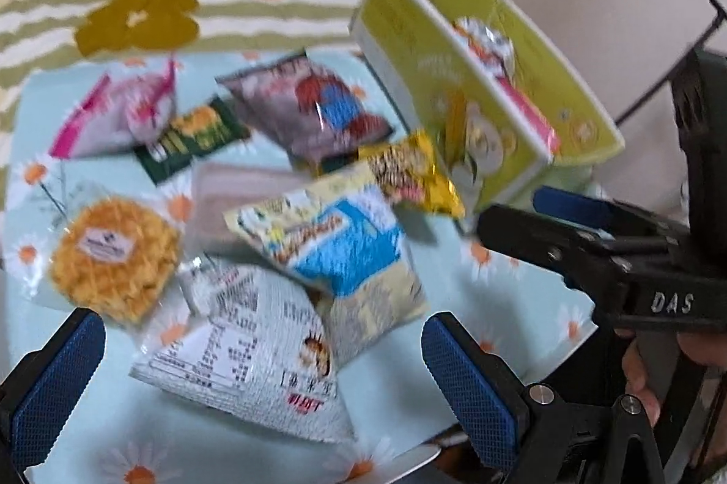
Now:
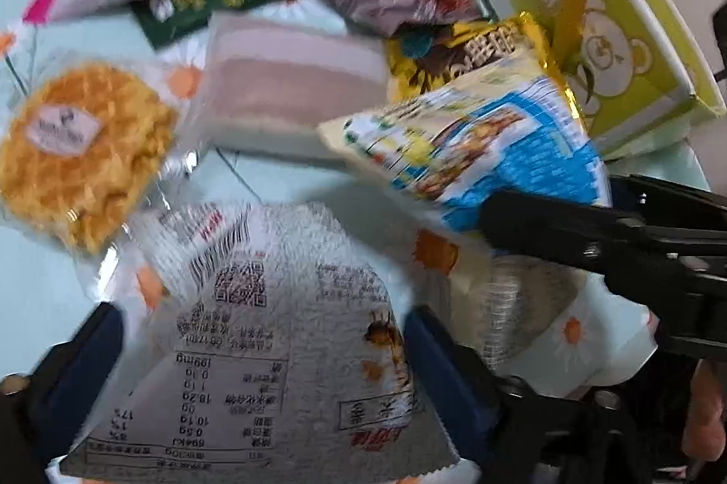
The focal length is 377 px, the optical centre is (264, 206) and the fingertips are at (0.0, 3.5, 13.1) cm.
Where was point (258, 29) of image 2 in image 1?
[227, 173]
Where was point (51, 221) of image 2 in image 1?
[106, 304]
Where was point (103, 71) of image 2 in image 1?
[127, 204]
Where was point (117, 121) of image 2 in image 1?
[144, 240]
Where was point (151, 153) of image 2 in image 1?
[168, 260]
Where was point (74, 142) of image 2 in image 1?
[118, 254]
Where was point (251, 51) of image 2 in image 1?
[223, 189]
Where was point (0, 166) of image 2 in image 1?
[58, 268]
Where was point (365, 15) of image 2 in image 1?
[299, 150]
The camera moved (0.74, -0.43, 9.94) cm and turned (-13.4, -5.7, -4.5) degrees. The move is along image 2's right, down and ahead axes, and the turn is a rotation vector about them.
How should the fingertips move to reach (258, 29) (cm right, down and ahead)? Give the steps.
Same point in image 1: (227, 173)
Lens distortion: too large to triangulate
Depth ~ 17.2 cm
Right of the camera ~ -0.3 cm
Down from the camera ~ -8.8 cm
Offset = (right, down, depth) - fingertips = (-0.3, -8.8, 17.2) - (0.0, 3.5, 13.1) = (-0.3, -12.3, 4.1) cm
Between the fingers? no
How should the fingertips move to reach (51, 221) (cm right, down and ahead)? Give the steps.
Same point in image 1: (106, 304)
Lens distortion: large, but it mostly cancels out here
Without the rotation = (106, 304) rotated by (13.4, 5.7, 4.5) degrees = (149, 202)
Disparity in x = 149 - 51 = 98 px
Pixels from centre = 149 - 264 = -115 px
Depth = (focal length * move right - pixels from centre * move ahead) / disparity = (377 * 0.74 - (-115) * 9.94) / 98 = (278.98 - (-1143.1)) / 98 = 1422.08 / 98 = 14.5 cm
Right of the camera ~ -9.3 cm
Down from the camera ~ 0.6 cm
Offset = (right, down, depth) - fingertips = (-9.3, 0.6, 14.5) - (0.0, 3.5, 13.1) = (-9.3, -2.9, 1.4) cm
Between the fingers? no
